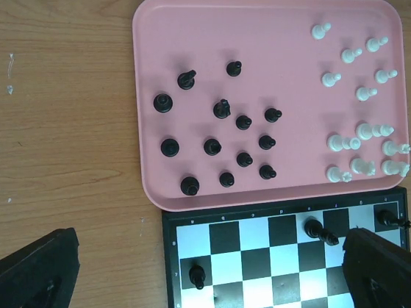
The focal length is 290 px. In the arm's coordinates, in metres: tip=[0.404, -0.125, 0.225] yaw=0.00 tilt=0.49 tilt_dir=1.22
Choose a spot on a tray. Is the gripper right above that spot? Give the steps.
Tray: pixel (285, 39)
Spot straight below the gripper: (174, 181)
Gap right in the image: about 0.123 m
Gap up in the image: about 0.156 m
Image right, in the arm's axes = (cos(yaw), sin(yaw)) = (cos(0.00), sin(0.00)) = (1.000, 0.000)
Image up, in the arm's axes = (-sin(yaw), cos(yaw)) = (0.000, 1.000)
Move = gap right * image right + gap up * image up = 0.123 * (1.000, 0.000) + 0.156 * (0.000, 1.000) = (0.123, 0.156) m
New position = tip + move = (0.404, -0.125) + (0.123, 0.156) = (0.527, 0.031) m
Length of the move = sqrt(0.123^2 + 0.156^2) = 0.199 m
Lined up (within 0.02 m)? 0.199 >= 0.02, so no
